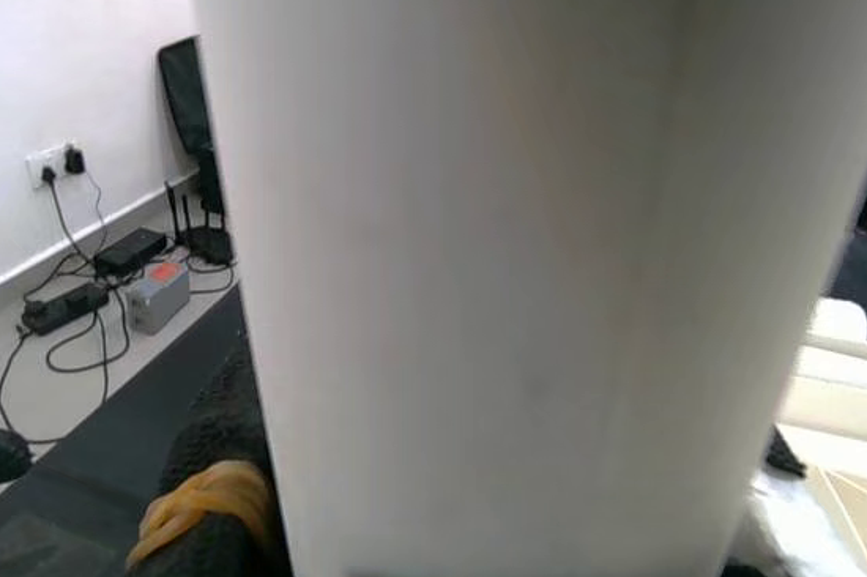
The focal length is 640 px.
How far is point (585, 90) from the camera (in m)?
0.044
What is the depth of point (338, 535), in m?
0.064
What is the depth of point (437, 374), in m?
0.054
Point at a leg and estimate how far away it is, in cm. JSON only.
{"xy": [484, 223], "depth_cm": 4.8}
